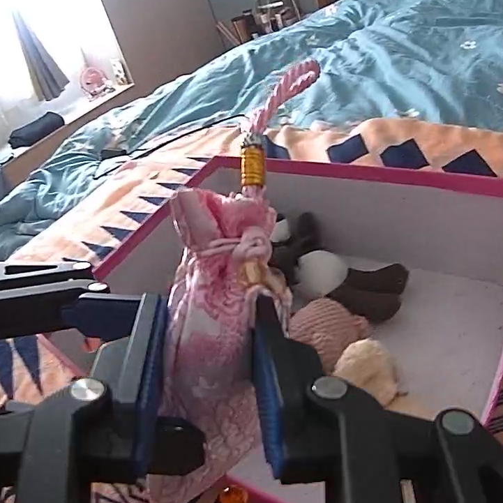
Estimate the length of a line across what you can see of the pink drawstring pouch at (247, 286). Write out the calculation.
True span ~ 3.3 cm
Endpoints: (173, 278), (289, 292)
Apparent span = sqrt((289 - 173)**2 + (292 - 278)**2) = 117 px
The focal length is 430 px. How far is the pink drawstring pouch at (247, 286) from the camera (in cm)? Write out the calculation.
Distance = focal length * true span / apparent span = 430 * 3.3 / 117 = 12.1 cm
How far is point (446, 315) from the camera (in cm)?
28.4
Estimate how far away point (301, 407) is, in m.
0.075
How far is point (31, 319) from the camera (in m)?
0.158
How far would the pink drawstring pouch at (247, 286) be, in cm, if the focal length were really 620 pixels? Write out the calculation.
Distance = focal length * true span / apparent span = 620 * 3.3 / 117 = 17.5 cm
